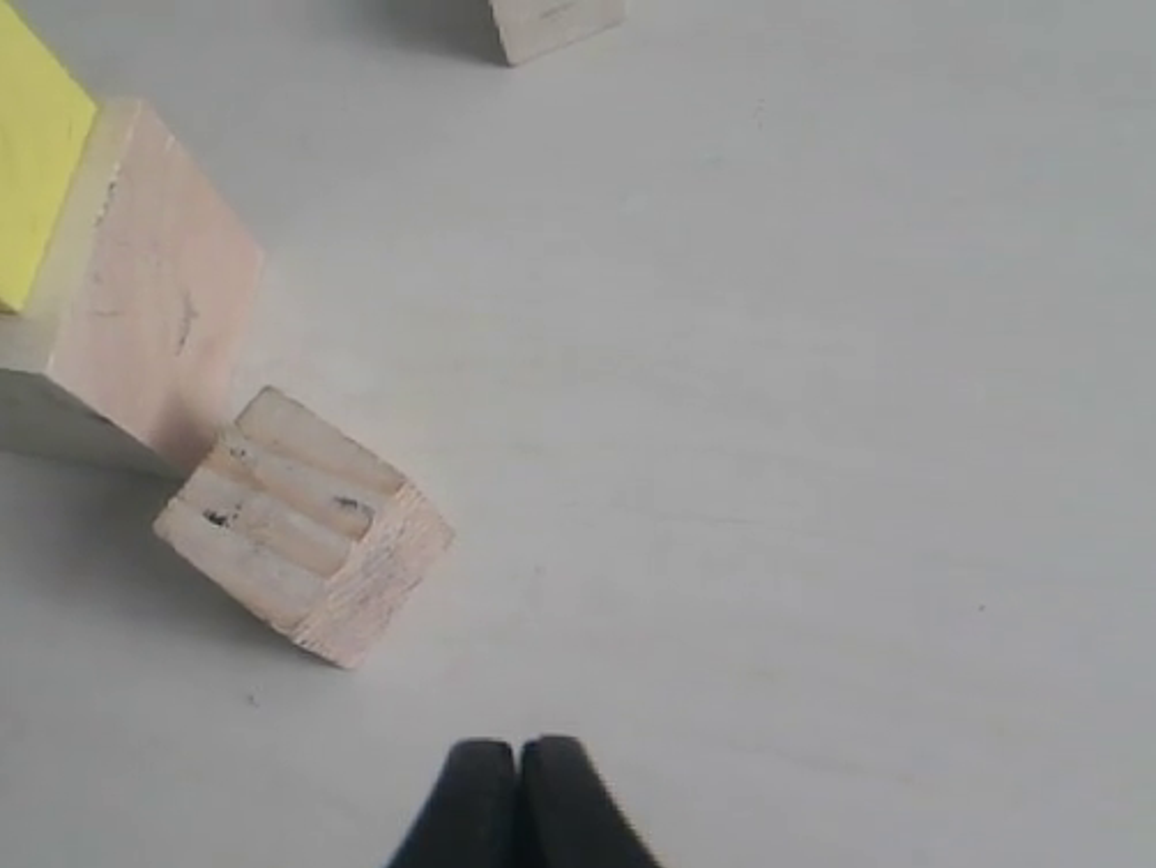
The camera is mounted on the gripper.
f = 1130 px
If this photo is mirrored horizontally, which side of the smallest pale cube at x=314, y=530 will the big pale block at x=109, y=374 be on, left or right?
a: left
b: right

b

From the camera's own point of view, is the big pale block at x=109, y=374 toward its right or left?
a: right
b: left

b

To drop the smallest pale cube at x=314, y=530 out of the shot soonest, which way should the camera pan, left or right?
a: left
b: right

b

